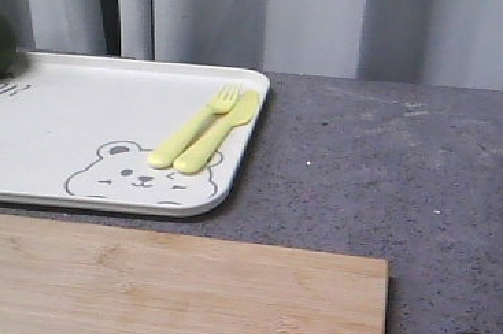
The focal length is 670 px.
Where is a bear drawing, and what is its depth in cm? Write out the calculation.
Pixel: (118, 175)
Edge pixels: (87, 167), (212, 179)
Size in pixels = √((212 − 87)² + (179 − 167)²) = 126 px
Actual size ≈ 10.1 cm
Distance from the camera = focal length × actual size ÷ size in pixels = 670 × 10.1 ÷ 126 = 53.7 cm
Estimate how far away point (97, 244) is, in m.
0.43
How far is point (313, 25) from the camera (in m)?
0.72
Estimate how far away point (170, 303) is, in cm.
38.2
